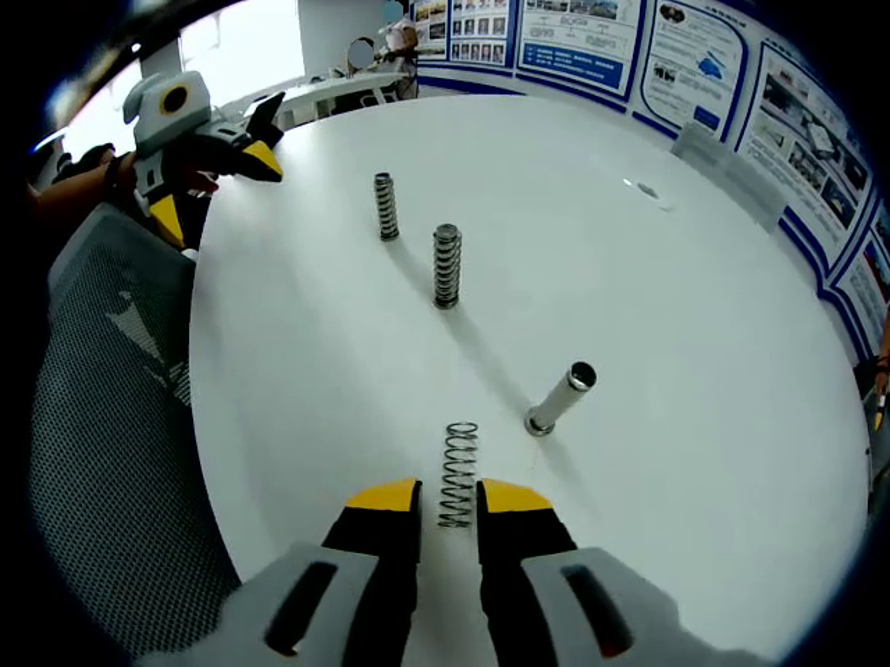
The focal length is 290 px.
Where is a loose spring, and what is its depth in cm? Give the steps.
Position in the image: (458, 477)
Opposite edges: (442, 473), (476, 476)
Size in pixels = sqrt((476 - 442)**2 + (476 - 473)**2) = 34 px
Real size ~ 1.6 cm
Depth = focal length * real size / size in pixels = 290 * 1.6 / 34 = 13.6 cm
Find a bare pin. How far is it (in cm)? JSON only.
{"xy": [561, 396], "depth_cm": 10.7}
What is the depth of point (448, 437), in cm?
14.3
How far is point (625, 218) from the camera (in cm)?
27.0
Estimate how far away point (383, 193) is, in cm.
19.0
